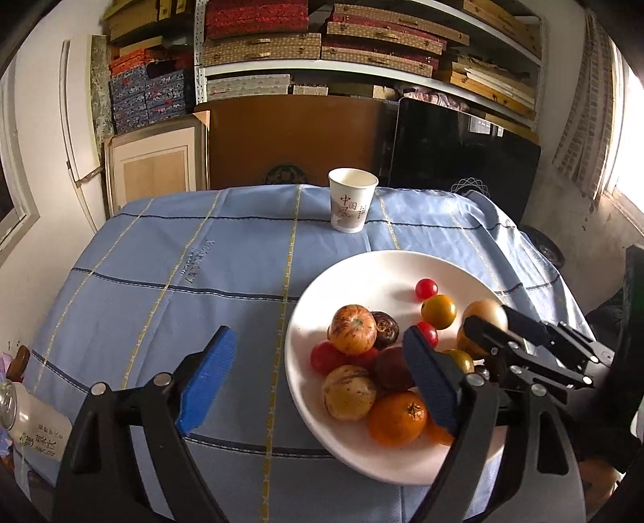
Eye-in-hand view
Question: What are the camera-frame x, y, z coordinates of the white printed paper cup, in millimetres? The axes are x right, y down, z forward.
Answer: [46, -93, 340]

